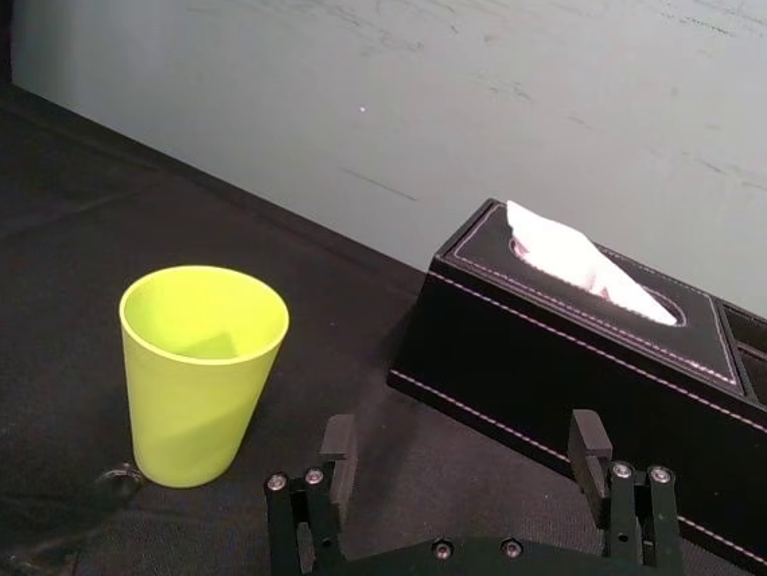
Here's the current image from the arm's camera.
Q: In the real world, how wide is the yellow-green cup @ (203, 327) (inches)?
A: About 2.1 in.
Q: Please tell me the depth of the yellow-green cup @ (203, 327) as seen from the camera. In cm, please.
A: Looks like 24.1 cm.
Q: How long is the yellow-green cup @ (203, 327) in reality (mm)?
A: 92 mm or so.
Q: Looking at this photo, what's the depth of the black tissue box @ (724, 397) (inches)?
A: Roughly 10.1 in.
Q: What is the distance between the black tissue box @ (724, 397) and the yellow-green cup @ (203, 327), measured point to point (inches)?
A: The distance is about 9.8 in.
